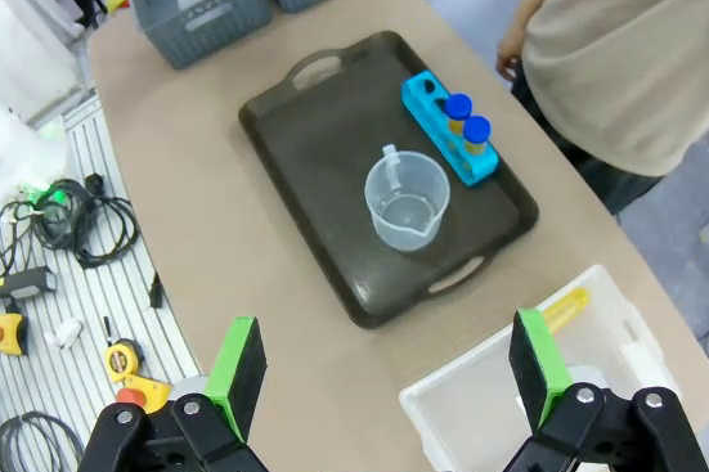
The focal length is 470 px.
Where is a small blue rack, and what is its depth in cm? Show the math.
Location: (423, 91)
Edge pixels: (412, 77), (486, 176)
Size in pixels = sqrt((486 - 412)^2 + (176 - 77)^2) = 124 px
Physical size ≈ 17.4 cm
Depth = focal length * physical size / size in pixels = 470 * 17.4 / 124 = 66.0 cm
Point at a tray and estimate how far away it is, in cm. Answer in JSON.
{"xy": [318, 127], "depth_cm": 68.9}
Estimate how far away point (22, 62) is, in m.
1.499
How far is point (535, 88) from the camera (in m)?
0.730
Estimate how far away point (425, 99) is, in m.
0.633
